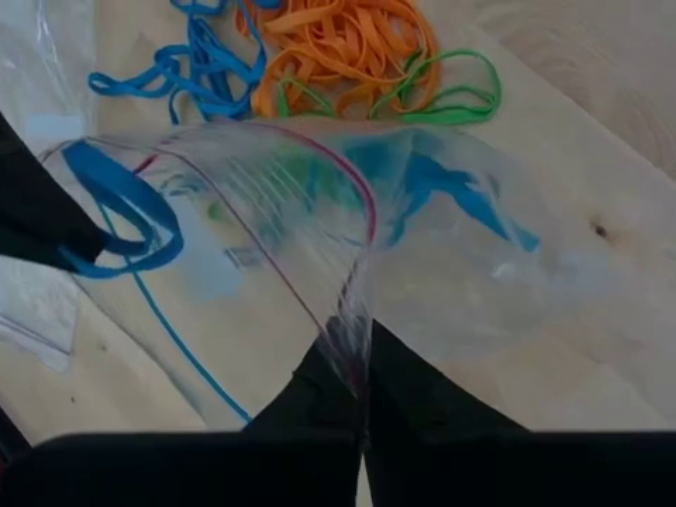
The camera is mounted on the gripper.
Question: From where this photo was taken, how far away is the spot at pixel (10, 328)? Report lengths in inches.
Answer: 16.3 in, roughly.

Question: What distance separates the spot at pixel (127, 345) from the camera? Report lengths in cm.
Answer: Estimated at 36.4 cm.

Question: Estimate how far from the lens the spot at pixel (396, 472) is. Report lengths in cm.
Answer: Estimated at 7.2 cm.

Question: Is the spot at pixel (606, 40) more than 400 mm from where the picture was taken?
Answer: no

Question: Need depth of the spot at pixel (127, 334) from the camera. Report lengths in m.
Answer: The spot at pixel (127, 334) sits about 0.362 m away.

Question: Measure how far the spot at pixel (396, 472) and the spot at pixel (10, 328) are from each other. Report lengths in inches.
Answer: Straight line: 18.4 in.

